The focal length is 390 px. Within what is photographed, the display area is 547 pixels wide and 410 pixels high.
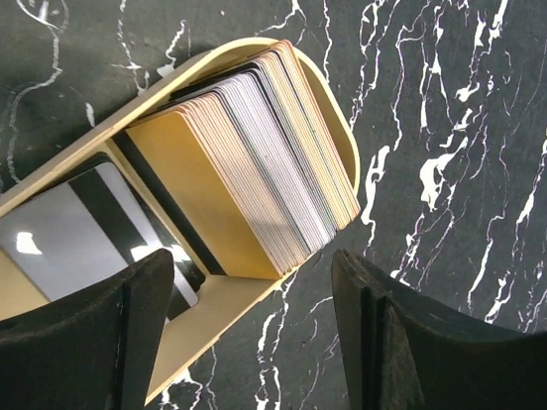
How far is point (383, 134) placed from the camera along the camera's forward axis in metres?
0.25

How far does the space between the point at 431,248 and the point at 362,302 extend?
210 mm

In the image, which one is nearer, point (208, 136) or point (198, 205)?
point (208, 136)

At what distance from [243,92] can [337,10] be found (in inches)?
4.02

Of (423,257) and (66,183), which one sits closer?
(66,183)

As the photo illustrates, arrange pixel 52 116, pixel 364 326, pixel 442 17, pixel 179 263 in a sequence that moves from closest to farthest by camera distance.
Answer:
pixel 364 326 < pixel 52 116 < pixel 179 263 < pixel 442 17

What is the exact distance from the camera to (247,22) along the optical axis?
0.19 meters

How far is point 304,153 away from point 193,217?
0.06 meters

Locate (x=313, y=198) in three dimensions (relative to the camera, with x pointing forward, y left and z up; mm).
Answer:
(171, -18, 3)

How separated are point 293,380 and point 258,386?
0.090 ft

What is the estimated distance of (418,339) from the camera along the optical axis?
2.74 inches

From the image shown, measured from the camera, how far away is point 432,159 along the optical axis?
27.1 cm

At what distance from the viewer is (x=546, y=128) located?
0.32 meters

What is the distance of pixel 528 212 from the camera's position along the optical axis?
1.112ft

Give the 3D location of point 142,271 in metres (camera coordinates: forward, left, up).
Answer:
(0.114, 0.039, -0.020)

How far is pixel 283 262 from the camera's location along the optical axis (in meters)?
0.17

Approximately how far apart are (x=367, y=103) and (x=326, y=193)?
89 mm

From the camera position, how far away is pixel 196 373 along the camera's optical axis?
230 millimetres

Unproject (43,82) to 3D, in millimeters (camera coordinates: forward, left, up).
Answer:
(161, 95, 51)

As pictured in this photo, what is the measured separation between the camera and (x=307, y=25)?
0.21m

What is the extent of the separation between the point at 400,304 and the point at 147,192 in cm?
13.2

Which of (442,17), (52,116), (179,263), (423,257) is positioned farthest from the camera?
(423,257)
